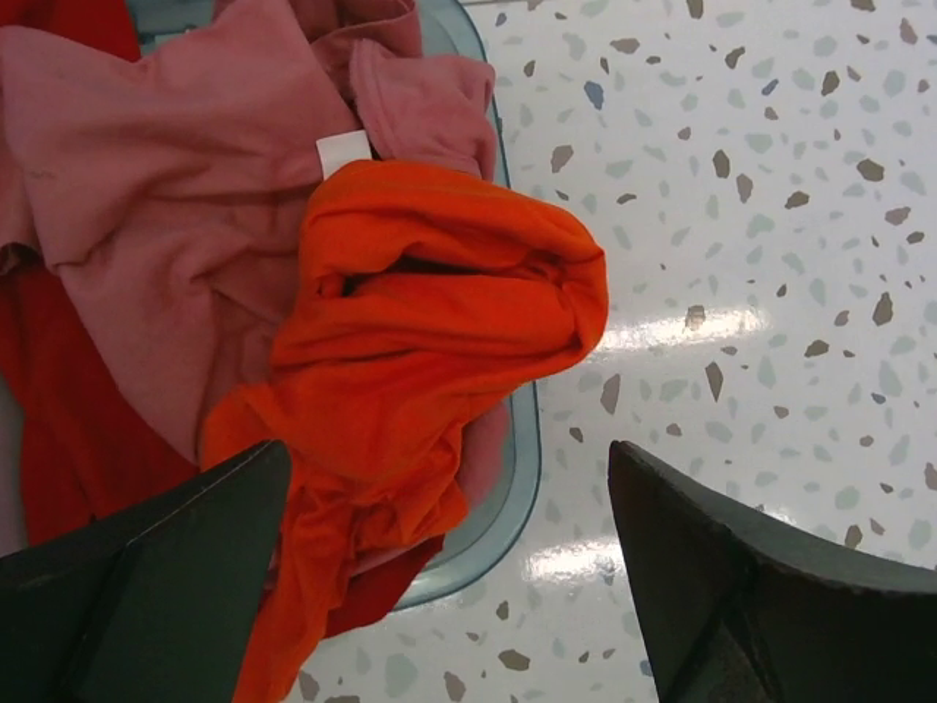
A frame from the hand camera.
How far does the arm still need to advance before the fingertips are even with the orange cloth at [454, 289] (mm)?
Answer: 99 mm
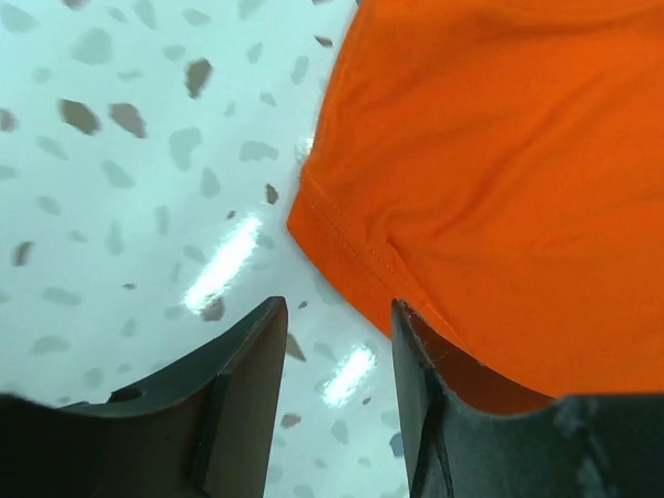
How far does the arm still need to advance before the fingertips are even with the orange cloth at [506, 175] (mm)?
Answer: 97 mm
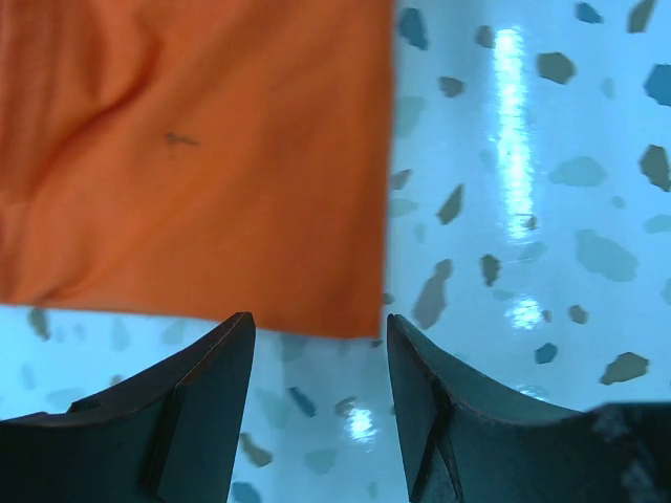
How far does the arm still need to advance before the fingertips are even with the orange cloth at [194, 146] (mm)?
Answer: 69 mm
